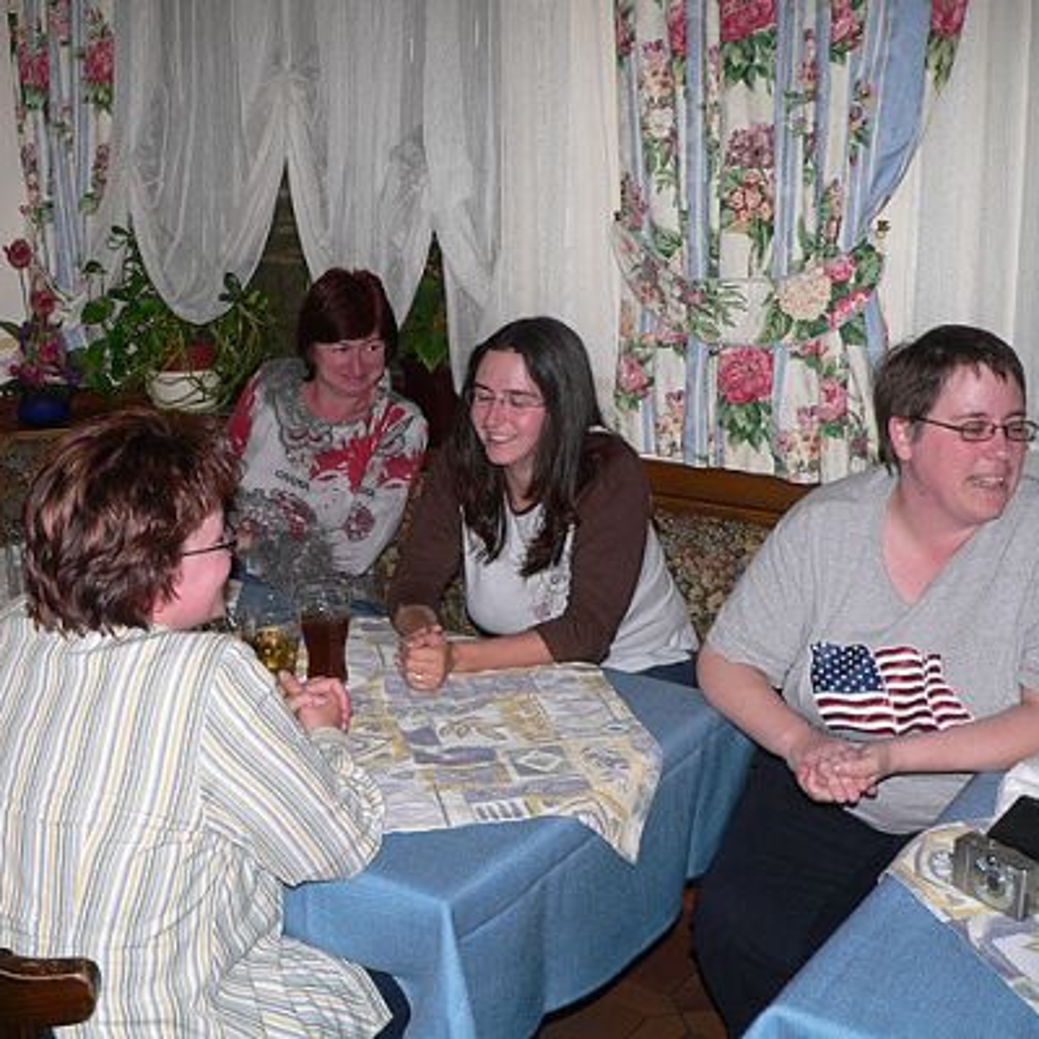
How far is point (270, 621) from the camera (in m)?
2.209
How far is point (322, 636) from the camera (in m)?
2.168
